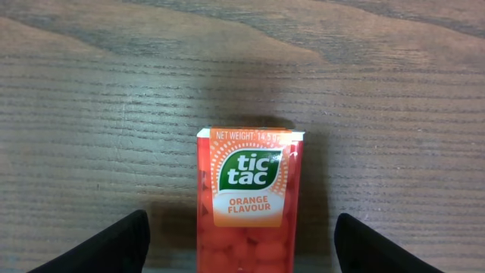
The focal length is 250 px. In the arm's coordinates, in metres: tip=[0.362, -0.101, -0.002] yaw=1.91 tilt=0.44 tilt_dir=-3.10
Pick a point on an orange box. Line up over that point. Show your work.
Orange box: at (248, 156)
Spot straight below the gripper: (237, 228)
Offset right in the image: about 0.002 m
Offset up in the image: about 0.030 m
Image right, in the arm's axes = (cos(yaw), sin(yaw)) = (cos(1.91), sin(1.91)) = (-0.333, 0.943)
Image up, in the arm's axes = (-sin(yaw), cos(yaw)) = (-0.943, -0.333)
Move = offset right * image right + offset up * image up = 0.002 * (-0.333, 0.943) + 0.030 * (-0.943, -0.333) = (-0.029, -0.008) m
Target = tip + move = (0.362, -0.101) + (-0.029, -0.008) = (0.333, -0.109) m
Length of the move = sqrt((-0.029)^2 + (-0.008)^2) = 0.030 m
Lined up already (within 0.02 m)? 0.030 >= 0.02, so no
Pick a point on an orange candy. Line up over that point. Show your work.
Orange candy: at (270, 250)
Spot straight below the gripper: (237, 228)
Offset right in the image: about 0.011 m
Offset up in the image: about -0.005 m
Image right, in the arm's axes = (cos(yaw), sin(yaw)) = (cos(1.91), sin(1.91)) = (-0.333, 0.943)
Image up, in the arm's axes = (-sin(yaw), cos(yaw)) = (-0.943, -0.333)
Move = offset right * image right + offset up * image up = 0.011 * (-0.333, 0.943) + (-0.005) * (-0.943, -0.333) = (0.001, 0.012) m
Target = tip + move = (0.362, -0.101) + (0.001, 0.012) = (0.363, -0.089) m
Length of the move = sqrt(0.001^2 + 0.012^2) = 0.012 m
Lined up already (within 0.02 m)? 0.012 < 0.02, so yes
